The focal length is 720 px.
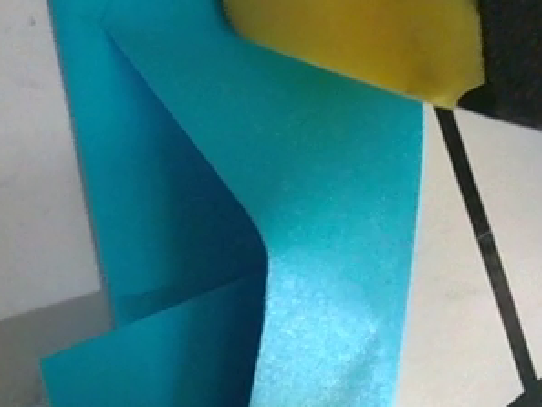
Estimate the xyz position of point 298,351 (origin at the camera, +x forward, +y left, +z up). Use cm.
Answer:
(9.0, -0.3, -1.9)

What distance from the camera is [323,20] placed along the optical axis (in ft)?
0.255

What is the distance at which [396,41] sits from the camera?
70 millimetres

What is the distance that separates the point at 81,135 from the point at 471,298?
0.215ft

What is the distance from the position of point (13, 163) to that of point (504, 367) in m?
0.082

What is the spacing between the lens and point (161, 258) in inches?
3.37

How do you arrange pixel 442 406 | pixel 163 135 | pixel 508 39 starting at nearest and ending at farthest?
pixel 508 39
pixel 163 135
pixel 442 406

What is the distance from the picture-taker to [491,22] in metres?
0.064

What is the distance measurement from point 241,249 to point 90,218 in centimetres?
1.8

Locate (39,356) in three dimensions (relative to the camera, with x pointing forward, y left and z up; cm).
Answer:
(7.9, 2.5, -1.7)

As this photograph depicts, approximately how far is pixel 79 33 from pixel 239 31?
19 millimetres

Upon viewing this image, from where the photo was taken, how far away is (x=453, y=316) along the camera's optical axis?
11.1cm

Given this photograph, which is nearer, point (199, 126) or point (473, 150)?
point (199, 126)

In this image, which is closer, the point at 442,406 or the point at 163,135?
the point at 163,135

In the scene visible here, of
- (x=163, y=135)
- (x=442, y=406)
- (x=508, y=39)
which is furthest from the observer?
(x=442, y=406)

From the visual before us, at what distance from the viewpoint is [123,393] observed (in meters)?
0.081

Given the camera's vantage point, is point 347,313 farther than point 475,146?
No

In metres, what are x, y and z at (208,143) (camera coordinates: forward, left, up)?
(0.088, 0.007, 0.007)

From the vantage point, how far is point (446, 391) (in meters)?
0.109

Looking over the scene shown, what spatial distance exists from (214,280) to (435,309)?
4.0 centimetres

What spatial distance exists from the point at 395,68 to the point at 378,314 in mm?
39

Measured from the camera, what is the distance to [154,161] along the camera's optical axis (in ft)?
0.282

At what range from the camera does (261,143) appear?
9.1cm
